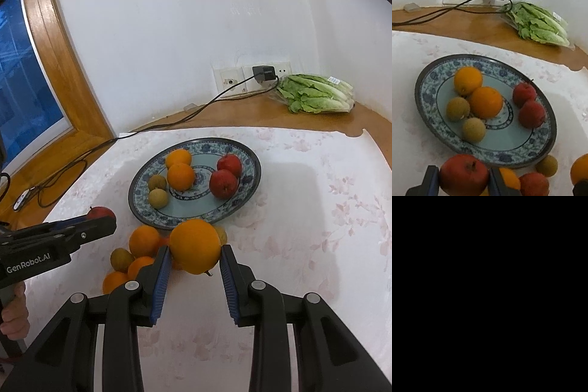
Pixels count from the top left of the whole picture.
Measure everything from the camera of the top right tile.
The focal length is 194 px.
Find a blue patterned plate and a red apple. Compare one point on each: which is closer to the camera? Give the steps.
Blue patterned plate: pixel (535, 152), depth ≈ 19.4 cm
Red apple: pixel (464, 180), depth ≈ 10.5 cm
Compare the depths: 10.5 < 19.4
Closer: red apple
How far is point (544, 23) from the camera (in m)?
0.43
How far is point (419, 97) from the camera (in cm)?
19.4
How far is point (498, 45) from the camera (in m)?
0.37
